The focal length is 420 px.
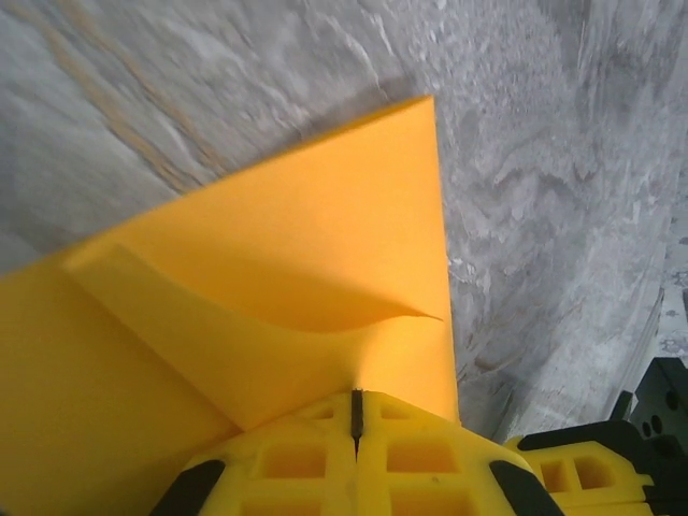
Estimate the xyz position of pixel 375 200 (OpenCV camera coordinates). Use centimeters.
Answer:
(0.6, -1.2, 8.9)

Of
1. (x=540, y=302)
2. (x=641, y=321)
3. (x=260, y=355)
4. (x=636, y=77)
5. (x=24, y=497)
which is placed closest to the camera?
(x=24, y=497)

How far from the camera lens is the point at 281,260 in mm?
75

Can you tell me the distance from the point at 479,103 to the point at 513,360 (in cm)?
10.9

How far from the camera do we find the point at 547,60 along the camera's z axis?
0.478ft

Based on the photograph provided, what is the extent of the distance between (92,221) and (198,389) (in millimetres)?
31

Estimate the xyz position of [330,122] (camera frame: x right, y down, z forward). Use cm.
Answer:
(-0.3, -2.5, 7.8)

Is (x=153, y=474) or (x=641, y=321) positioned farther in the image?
(x=641, y=321)

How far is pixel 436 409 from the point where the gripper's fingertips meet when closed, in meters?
0.045

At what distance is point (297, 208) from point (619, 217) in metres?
0.284

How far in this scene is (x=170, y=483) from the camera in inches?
2.64

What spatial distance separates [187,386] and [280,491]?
22 millimetres

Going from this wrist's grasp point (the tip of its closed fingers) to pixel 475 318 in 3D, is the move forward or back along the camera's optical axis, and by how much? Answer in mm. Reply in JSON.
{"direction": "forward", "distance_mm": 47}

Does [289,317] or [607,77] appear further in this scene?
[607,77]

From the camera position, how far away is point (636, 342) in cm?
47.3

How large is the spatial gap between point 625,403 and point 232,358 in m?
0.523

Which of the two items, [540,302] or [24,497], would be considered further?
[540,302]

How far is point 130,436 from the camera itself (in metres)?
0.062

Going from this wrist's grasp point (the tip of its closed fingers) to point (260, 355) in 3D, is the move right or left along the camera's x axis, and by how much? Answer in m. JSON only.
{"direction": "left", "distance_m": 0.017}

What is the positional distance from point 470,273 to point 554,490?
0.266ft

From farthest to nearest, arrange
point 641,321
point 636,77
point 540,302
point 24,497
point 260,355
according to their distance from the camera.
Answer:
1. point 641,321
2. point 636,77
3. point 540,302
4. point 260,355
5. point 24,497

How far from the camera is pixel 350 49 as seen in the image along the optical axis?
0.256 feet

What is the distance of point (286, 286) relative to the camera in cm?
7.7

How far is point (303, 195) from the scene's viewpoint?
7.5cm

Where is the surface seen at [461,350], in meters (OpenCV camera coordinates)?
(0.037, 0.030, 0.137)

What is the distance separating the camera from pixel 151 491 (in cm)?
6.5

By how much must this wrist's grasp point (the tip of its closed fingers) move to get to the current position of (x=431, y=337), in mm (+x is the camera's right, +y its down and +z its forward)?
(22, -13, 25)
